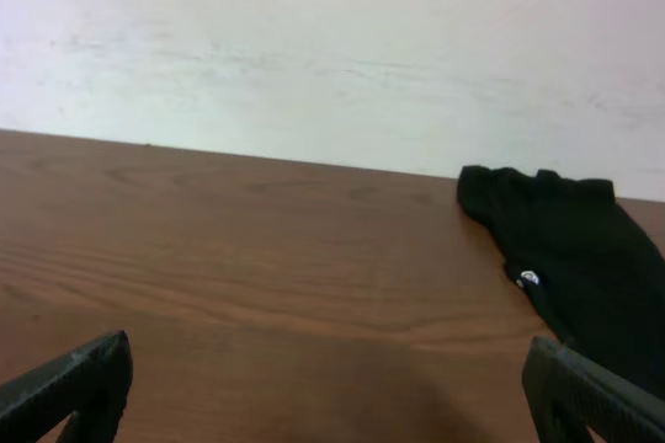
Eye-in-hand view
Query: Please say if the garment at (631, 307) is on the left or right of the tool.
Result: right
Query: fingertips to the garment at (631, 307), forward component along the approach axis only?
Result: about 23.0 centimeters
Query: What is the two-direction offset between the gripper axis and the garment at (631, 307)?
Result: right: 28.0 centimeters and down: 15.5 centimeters
